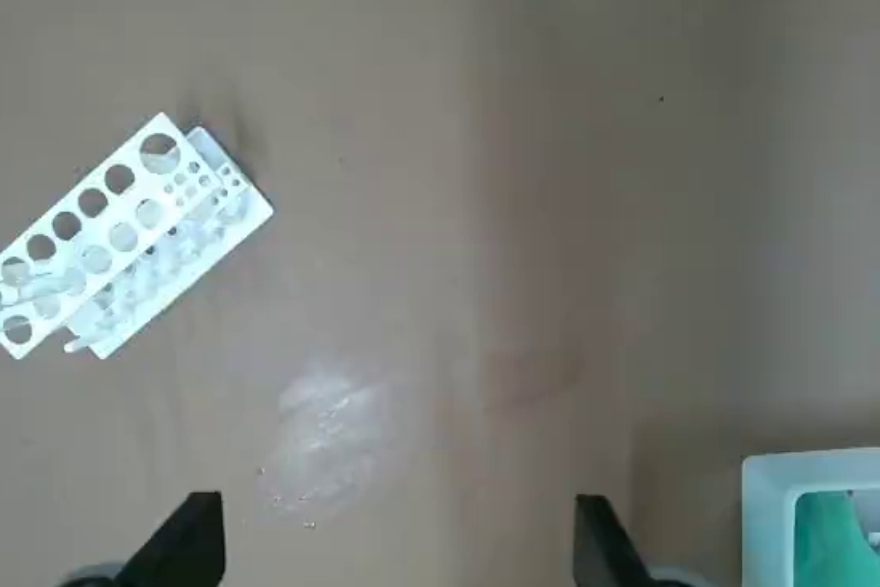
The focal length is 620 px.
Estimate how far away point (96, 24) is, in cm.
54.3
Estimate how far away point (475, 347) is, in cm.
59.8
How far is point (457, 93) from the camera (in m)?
0.558
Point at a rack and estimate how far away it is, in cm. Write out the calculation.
Position in the image: (113, 254)
Opposite edges: (5, 348), (227, 154)
Size in the image = √((227 - 5)² + (348 - 154)²) = 295 px
Real size ≈ 24.0 cm
Distance = focal length · real size / size in the image = 620 · 24.0 / 295 = 50.4 cm
